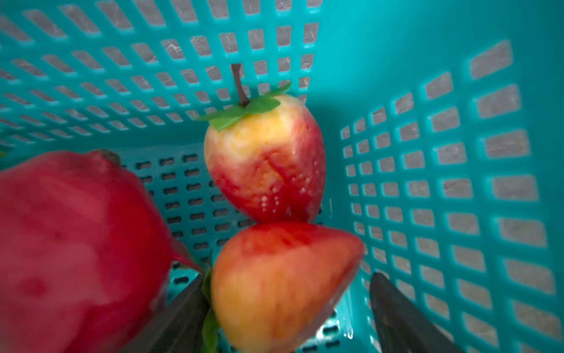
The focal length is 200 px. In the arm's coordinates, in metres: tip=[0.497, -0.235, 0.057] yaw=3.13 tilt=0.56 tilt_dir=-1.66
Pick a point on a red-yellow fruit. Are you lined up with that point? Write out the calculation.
Red-yellow fruit: pixel (275, 302)
Going straight down, the gripper lands at: (283, 288)
Offset right in the image ~ -0.004 m
Offset up in the image ~ 0.005 m, ignoring height (the point only appears below the landing spot because of the viewpoint)
Image right, in the arm's axes = (cos(yaw), sin(yaw)) = (cos(3.13), sin(3.13)) = (-1.000, 0.012)
Image up, in the arm's axes = (-sin(yaw), cos(yaw)) = (-0.012, -1.000)
Move = offset right * image right + offset up * image up = -0.004 * (-1.000, 0.012) + 0.005 * (-0.012, -1.000) = (0.004, -0.005) m
Target = tip + move = (0.497, -0.235) + (0.004, -0.005) = (0.501, -0.240) m
Distance to move = sqrt(0.004**2 + (-0.005)**2) = 0.006 m
Lined up (within 0.02 m)? 0.006 < 0.02, so yes
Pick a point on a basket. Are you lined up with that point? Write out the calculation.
Basket: pixel (457, 153)
Going straight down, the gripper lands at: (283, 288)
Offset right in the image ~ 0.052 m
Offset up in the image ~ 0.053 m
Image right, in the arm's axes = (cos(yaw), sin(yaw)) = (cos(3.13), sin(3.13)) = (-1.000, 0.012)
Image up, in the arm's axes = (-sin(yaw), cos(yaw)) = (-0.012, -1.000)
Move = offset right * image right + offset up * image up = 0.052 * (-1.000, 0.012) + 0.053 * (-0.012, -1.000) = (-0.053, -0.052) m
Target = tip + move = (0.497, -0.235) + (-0.053, -0.052) = (0.444, -0.287) m
Distance to move = sqrt((-0.053)**2 + (-0.052)**2) = 0.074 m
Lined up (within 0.02 m)? 0.074 >= 0.02, so no
